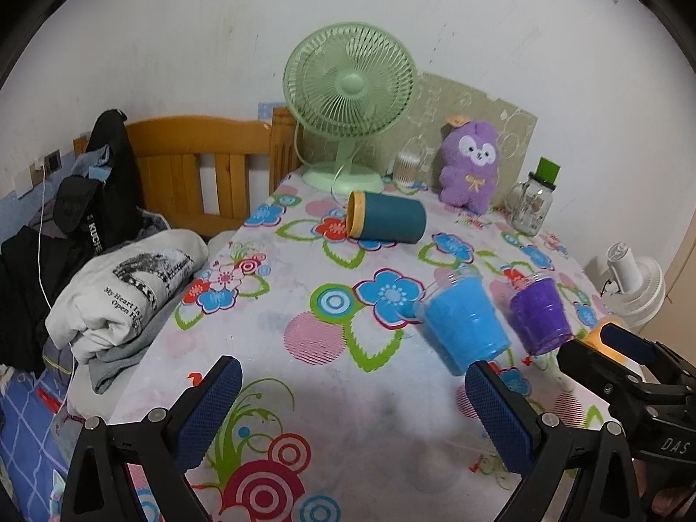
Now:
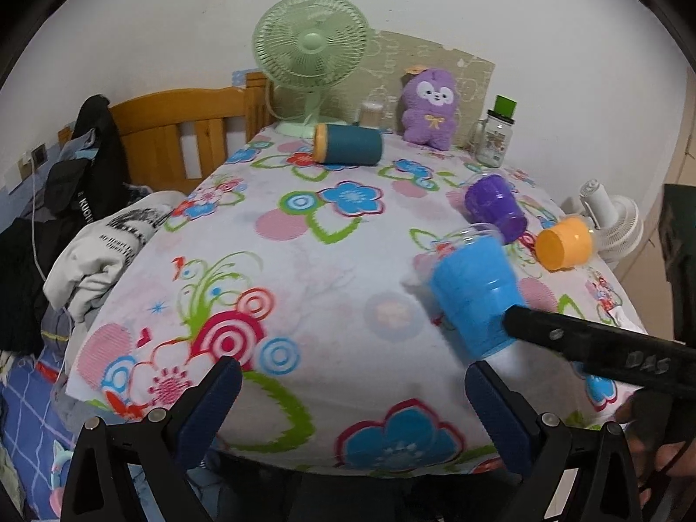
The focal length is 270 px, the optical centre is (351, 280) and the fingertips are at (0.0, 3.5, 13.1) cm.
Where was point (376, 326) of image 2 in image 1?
[417, 479]
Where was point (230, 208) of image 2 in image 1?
[252, 302]
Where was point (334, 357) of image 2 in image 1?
[375, 513]
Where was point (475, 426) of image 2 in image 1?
out of view
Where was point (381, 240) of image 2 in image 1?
[424, 364]
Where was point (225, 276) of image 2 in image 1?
[252, 412]
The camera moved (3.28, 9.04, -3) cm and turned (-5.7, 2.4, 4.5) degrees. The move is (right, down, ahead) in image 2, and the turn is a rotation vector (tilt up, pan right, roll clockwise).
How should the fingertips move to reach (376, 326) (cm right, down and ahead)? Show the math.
Same point in image 1: (417, 479)
Lens distortion: too large to triangulate
Estimated depth ≈ 19.7 cm
Right of the camera = (x - centre x) * depth / focal length = (376 - 351) * 19.7 / 270 = 1.8 cm
Down from the camera = (y - centre y) * depth / focal length = (326 - 280) * 19.7 / 270 = 3.4 cm
Offset = (right, down, depth) - fingertips = (1.8, 3.4, 19.7) - (0.0, 3.5, 13.1) = (1.8, -0.1, 6.6) cm
Would closing now pinch that exact spot? no
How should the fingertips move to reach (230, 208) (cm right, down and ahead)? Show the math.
Same point in image 1: (252, 302)
Lens distortion: too large to triangulate
Estimated depth ≈ 28.7 cm
Right of the camera ≈ -14.3 cm
Down from the camera ≈ -8.5 cm
Offset = (right, down, depth) - fingertips = (-14.3, -8.5, 28.7) - (0.0, 3.5, 13.1) = (-14.3, -12.0, 15.6) cm
Would closing now pinch that exact spot? no
